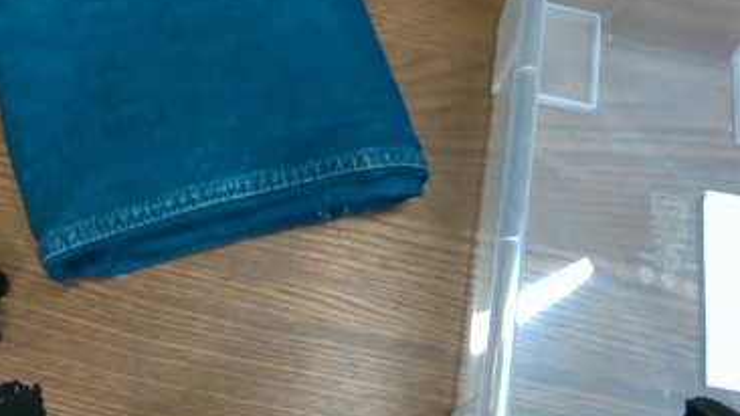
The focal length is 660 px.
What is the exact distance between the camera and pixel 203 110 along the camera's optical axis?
1.147 ft

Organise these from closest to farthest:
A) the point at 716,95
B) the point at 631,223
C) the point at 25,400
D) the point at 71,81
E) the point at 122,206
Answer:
the point at 25,400 → the point at 122,206 → the point at 71,81 → the point at 631,223 → the point at 716,95

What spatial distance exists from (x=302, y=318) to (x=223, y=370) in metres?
0.052

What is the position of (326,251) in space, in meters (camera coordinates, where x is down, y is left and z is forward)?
(0.026, 0.026, 0.394)

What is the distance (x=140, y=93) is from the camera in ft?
1.153

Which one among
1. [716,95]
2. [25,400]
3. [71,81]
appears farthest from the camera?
[716,95]

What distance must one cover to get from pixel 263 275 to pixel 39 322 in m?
0.127

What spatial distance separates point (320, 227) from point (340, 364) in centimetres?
8.2

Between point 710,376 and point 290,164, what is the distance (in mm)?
277

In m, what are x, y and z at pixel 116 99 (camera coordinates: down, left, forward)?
(-0.059, 0.137, 0.350)

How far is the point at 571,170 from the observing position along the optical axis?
0.425 meters

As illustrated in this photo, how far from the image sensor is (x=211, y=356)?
0.369 m

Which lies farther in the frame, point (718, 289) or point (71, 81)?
point (718, 289)

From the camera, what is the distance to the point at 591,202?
1.378 ft

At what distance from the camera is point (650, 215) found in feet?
1.380

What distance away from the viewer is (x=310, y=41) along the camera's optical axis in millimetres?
369

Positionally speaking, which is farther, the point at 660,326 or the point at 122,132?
the point at 660,326

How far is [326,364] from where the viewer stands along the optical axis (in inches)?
14.75

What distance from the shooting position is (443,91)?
43.7 centimetres

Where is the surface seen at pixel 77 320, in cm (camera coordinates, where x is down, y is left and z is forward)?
(6.3, 16.4, 36.7)

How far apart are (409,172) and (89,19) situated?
0.202m

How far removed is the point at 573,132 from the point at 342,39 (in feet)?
0.550

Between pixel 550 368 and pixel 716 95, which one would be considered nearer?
pixel 550 368
